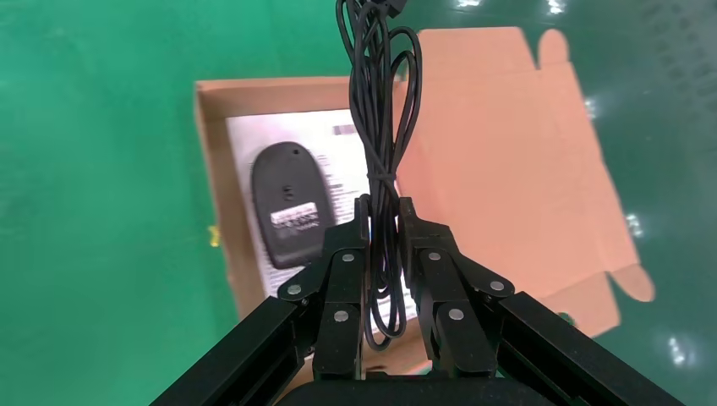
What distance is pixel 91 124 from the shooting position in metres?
0.27

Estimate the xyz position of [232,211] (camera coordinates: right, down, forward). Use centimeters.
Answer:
(-10.4, 0.3, 30.1)

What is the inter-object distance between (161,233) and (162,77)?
5.23 inches

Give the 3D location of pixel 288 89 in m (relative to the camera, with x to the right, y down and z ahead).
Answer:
(-0.062, -0.101, 0.316)

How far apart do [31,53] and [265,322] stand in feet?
1.04

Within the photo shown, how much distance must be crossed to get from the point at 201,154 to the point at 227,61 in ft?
0.32

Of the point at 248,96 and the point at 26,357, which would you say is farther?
the point at 248,96

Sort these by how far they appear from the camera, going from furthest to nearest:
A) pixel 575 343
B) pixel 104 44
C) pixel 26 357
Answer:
pixel 104 44, pixel 26 357, pixel 575 343

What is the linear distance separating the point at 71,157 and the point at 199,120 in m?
0.09

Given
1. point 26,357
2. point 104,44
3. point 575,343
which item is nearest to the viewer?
point 575,343

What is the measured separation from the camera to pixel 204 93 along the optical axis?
0.936ft

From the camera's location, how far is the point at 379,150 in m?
0.14

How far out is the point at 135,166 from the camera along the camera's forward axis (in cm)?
28.0

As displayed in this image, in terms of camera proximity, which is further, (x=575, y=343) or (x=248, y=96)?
(x=248, y=96)

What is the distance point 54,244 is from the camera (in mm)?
245

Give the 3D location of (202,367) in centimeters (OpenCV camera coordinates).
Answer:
(-3.2, 3.3, 7.5)

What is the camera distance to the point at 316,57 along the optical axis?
38.1 centimetres

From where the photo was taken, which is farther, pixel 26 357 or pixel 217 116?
pixel 217 116

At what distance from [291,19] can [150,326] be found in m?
0.31

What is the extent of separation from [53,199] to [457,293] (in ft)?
0.93

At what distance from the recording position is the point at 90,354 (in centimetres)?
23.8

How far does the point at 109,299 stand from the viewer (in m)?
0.25

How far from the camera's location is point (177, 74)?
0.31 m
